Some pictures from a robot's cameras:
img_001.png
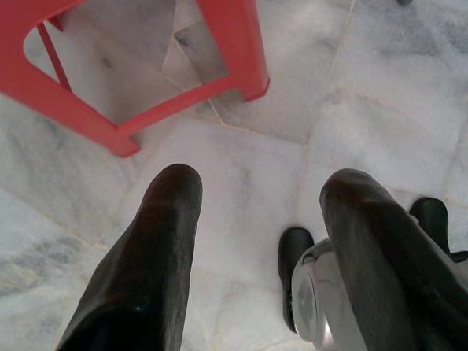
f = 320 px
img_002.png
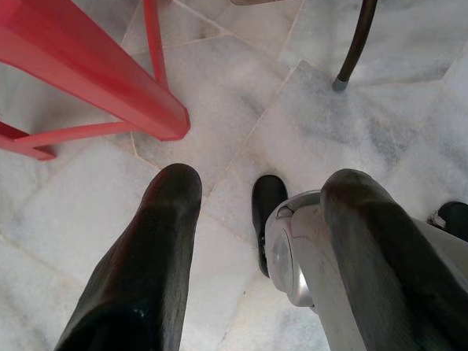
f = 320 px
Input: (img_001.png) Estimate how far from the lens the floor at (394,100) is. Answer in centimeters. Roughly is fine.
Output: Maybe 61 centimeters.
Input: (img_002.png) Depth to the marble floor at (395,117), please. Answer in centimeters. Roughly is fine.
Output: It's 62 centimeters away.
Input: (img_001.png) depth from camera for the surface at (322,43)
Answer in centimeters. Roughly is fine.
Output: Around 62 centimeters.
